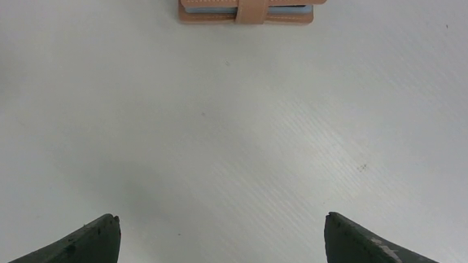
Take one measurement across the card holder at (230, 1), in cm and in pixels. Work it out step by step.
True size ≈ 10.4 cm
Endpoints: (179, 1), (325, 1)
Size in pixels = 325 − 179 = 146 px
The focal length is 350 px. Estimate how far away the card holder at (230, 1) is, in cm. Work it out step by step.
Depth = focal length × true size / size in pixels = 350 × 10.4 / 146 = 24.9 cm
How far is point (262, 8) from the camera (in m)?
0.25
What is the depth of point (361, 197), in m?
0.29
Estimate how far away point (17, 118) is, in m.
0.26
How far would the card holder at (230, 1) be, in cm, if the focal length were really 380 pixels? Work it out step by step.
Depth = focal length × true size / size in pixels = 380 × 10.4 / 146 = 27.1 cm
